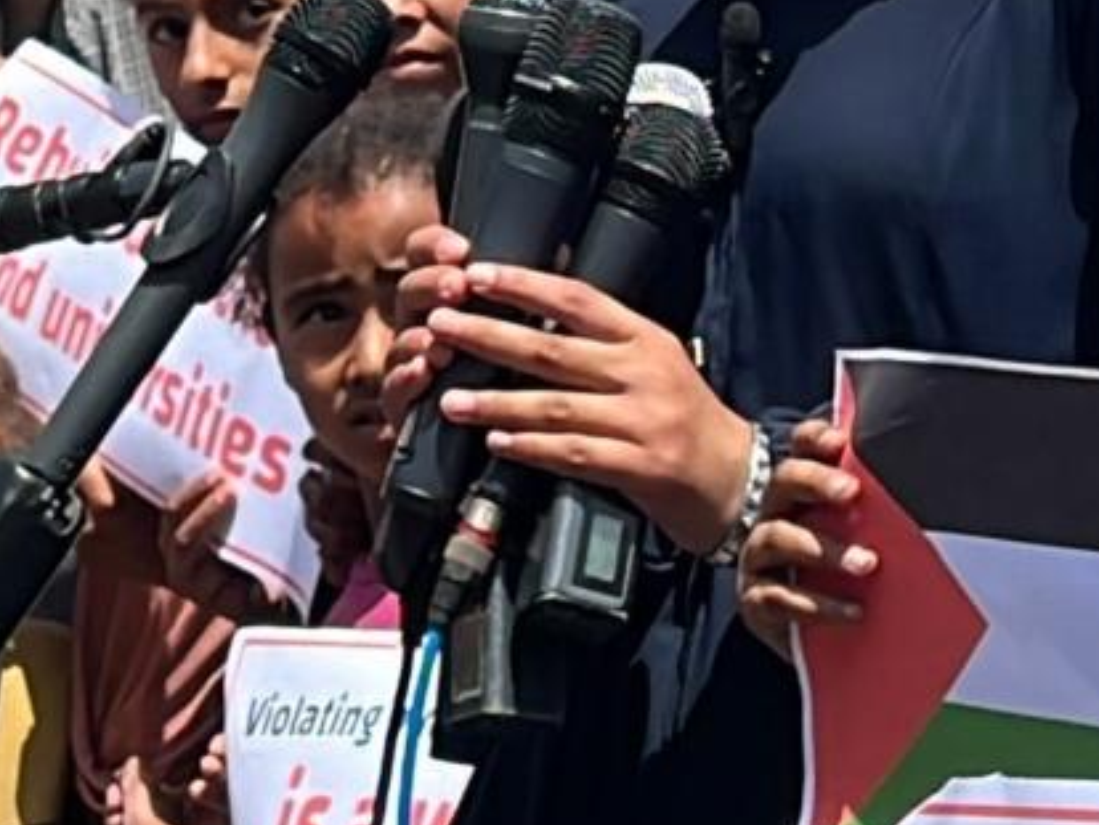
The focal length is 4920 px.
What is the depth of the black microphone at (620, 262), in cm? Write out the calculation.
Edges: (673, 66), (450, 620)
Real size across the line of sight ~ 32.9 cm
Apparent size = sqrt((673 - 450)**2 + (620 - 66)**2) = 597 px
Depth = focal length * real size / apparent size = 4920 * 32.9 / 597 = 271.1 cm
